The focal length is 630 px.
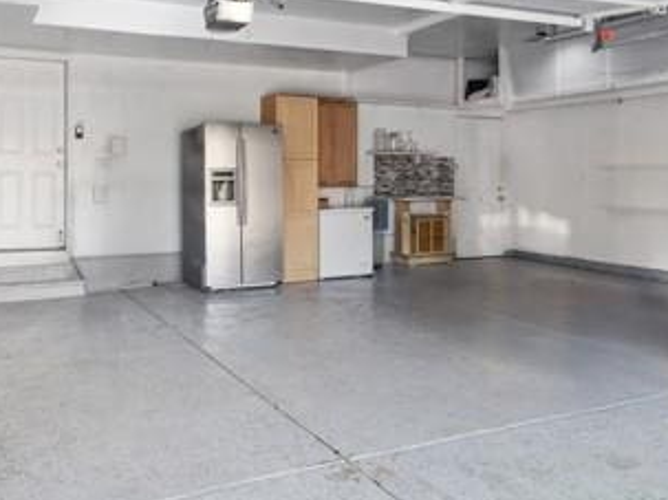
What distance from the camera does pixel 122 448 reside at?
2786 millimetres

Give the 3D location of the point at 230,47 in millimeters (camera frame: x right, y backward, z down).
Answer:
(-1046, -6045, -2042)

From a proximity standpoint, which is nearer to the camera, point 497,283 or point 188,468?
point 188,468

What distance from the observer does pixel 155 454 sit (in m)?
2.75

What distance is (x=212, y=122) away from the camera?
6.51m

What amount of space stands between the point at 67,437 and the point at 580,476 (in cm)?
220

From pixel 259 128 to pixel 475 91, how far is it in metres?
3.90

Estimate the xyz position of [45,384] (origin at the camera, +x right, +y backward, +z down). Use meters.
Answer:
(-1.67, -3.49, 0.78)

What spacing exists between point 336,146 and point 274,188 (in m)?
1.26

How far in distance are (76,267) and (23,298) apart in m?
0.83

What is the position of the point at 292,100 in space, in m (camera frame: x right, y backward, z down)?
(-0.49, -6.99, -1.71)

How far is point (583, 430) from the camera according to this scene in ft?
10.9

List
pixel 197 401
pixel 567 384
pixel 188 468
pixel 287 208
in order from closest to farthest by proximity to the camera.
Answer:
pixel 188 468 → pixel 197 401 → pixel 567 384 → pixel 287 208

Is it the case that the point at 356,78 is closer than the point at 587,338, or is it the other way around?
the point at 587,338

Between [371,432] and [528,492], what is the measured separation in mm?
727

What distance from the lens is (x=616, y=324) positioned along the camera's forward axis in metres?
5.63

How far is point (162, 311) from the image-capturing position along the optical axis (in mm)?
5474

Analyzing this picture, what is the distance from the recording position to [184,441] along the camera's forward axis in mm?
2901

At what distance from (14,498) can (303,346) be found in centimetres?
247

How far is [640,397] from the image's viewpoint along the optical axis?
3.87 meters

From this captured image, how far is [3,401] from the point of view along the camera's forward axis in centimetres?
320

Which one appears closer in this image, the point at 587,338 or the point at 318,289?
the point at 587,338

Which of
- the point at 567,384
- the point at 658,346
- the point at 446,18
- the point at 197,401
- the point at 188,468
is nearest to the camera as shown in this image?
the point at 188,468
